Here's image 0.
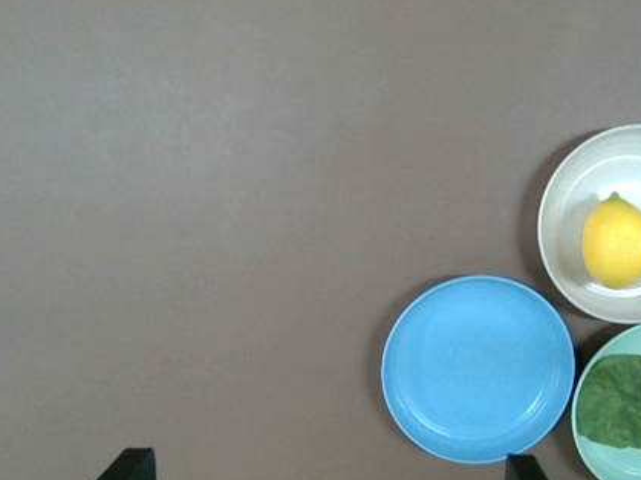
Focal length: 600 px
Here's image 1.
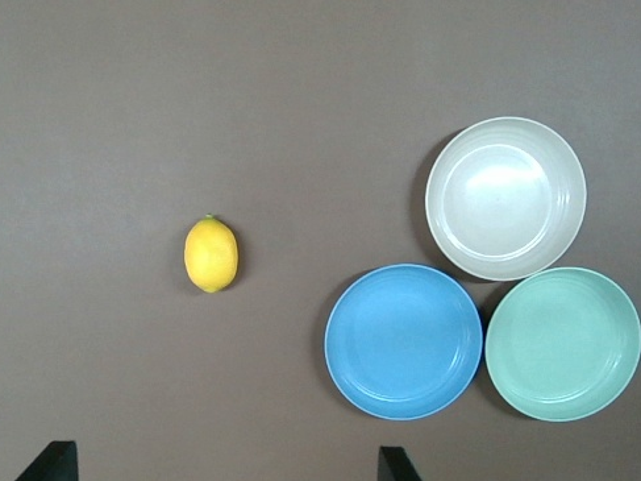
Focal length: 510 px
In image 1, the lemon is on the left.
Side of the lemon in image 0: right.
